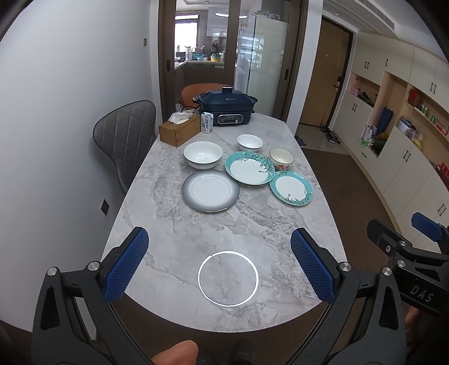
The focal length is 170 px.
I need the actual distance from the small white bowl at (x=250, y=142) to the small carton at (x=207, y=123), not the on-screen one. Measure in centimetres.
A string stretched from the small white bowl at (x=250, y=142) to the small carton at (x=207, y=123) would measure 26.4 cm.
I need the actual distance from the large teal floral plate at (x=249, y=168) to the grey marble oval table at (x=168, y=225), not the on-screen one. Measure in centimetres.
A string stretched from the large teal floral plate at (x=249, y=168) to the grey marble oval table at (x=168, y=225) would measure 41.3 cm.
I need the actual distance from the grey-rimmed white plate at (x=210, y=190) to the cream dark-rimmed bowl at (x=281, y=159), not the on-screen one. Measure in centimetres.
A string stretched from the grey-rimmed white plate at (x=210, y=190) to the cream dark-rimmed bowl at (x=281, y=159) would measure 36.1 cm.
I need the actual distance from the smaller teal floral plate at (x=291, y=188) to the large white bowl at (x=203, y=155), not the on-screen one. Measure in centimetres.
A string stretched from the smaller teal floral plate at (x=291, y=188) to the large white bowl at (x=203, y=155) would measure 41.6 cm.
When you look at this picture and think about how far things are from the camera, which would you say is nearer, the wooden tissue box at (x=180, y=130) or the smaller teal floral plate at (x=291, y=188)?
Between the smaller teal floral plate at (x=291, y=188) and the wooden tissue box at (x=180, y=130), the nearer to the camera turns out to be the smaller teal floral plate.
